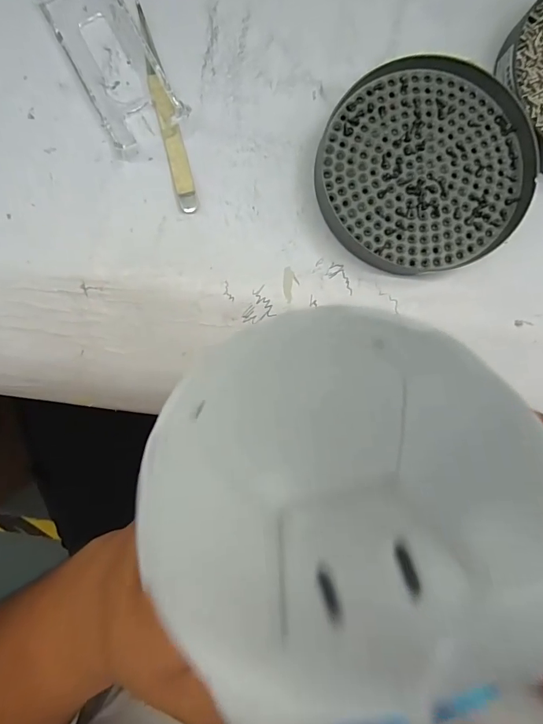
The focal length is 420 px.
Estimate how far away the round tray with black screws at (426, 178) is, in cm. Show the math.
Edges: (314, 165), (538, 165)
True size ~ 12.4 cm
Size in the image = 538 - 314 = 224 px
Distance = focal length * true size / size in the image = 420 * 12.4 / 224 = 23.2 cm
